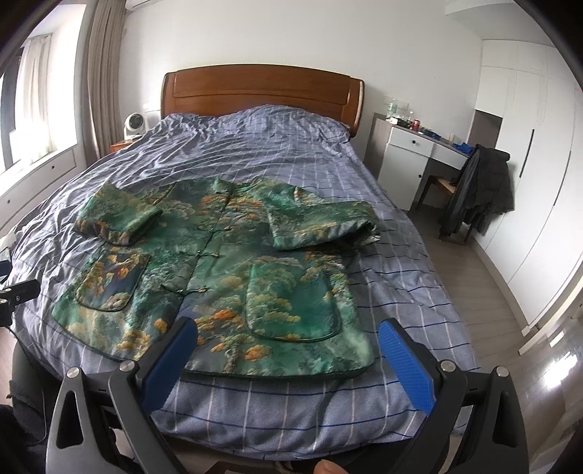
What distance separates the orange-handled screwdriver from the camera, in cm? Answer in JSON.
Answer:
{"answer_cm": null}
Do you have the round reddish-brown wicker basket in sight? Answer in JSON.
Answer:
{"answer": false}
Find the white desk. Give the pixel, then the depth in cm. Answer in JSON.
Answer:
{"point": [415, 153], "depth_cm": 146.7}
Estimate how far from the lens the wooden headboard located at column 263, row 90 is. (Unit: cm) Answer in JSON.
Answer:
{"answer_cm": 151.9}
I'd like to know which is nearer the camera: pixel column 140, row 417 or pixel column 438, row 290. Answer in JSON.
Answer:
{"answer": "pixel column 140, row 417"}
